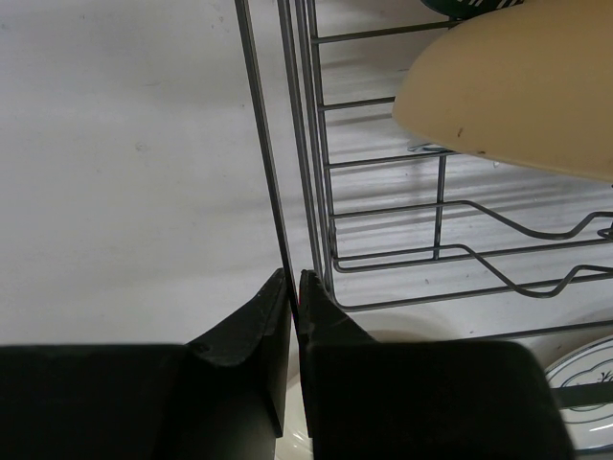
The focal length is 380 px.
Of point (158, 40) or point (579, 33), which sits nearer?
point (579, 33)

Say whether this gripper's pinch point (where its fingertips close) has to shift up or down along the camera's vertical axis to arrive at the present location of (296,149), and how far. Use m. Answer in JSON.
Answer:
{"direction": "up", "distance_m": 0.065}

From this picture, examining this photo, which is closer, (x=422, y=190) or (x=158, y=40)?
(x=158, y=40)

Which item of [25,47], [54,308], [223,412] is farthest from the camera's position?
[54,308]

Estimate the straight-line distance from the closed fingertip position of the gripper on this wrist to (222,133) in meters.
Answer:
0.103

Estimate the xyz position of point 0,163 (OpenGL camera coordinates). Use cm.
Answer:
(-17.5, 4.1, -21.0)

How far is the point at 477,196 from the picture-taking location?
24.0 centimetres

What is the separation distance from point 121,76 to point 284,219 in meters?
0.119

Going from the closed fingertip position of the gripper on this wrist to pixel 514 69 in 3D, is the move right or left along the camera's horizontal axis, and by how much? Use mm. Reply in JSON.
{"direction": "right", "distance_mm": 47}

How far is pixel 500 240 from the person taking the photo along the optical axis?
0.853 feet

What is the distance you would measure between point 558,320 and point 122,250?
34.1 cm

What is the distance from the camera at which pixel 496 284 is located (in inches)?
11.07

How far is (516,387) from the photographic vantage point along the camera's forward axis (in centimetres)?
3.1

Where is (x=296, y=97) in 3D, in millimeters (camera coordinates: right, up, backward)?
(-7, 74, -200)

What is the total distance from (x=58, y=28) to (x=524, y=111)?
0.207 m

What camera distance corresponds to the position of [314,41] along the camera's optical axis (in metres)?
0.183

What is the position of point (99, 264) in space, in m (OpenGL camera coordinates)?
(-0.142, -0.020, -0.251)

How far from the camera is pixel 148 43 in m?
0.183

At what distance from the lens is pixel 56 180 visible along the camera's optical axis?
0.714 feet

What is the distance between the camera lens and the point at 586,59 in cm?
6.5

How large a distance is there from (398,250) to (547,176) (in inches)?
4.08

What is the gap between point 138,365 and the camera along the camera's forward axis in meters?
0.032

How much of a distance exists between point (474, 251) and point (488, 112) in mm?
208

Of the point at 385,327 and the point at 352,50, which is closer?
the point at 352,50

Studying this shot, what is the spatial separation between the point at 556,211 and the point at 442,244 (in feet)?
0.253

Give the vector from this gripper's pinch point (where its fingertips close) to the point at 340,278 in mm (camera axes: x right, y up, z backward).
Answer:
(28, -15, -120)

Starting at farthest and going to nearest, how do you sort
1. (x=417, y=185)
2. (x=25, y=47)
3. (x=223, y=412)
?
(x=417, y=185) → (x=25, y=47) → (x=223, y=412)
